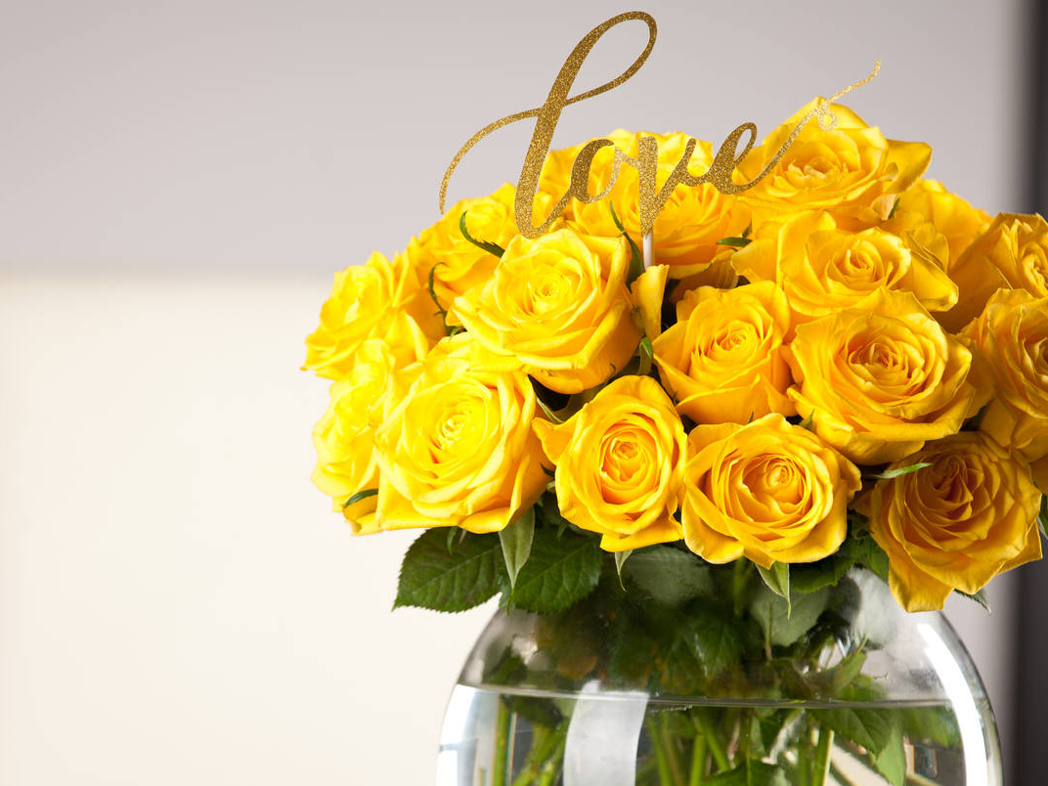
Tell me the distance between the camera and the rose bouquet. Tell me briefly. Close to 0.851 m.
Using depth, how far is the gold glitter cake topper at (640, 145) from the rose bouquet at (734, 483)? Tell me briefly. Around 0.121 m, point to point.
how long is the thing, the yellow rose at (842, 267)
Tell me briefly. close to 0.068 m
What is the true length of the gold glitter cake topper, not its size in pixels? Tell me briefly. 0.141 m, roughly.
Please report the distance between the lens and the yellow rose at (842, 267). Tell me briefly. Roughly 0.872 m.
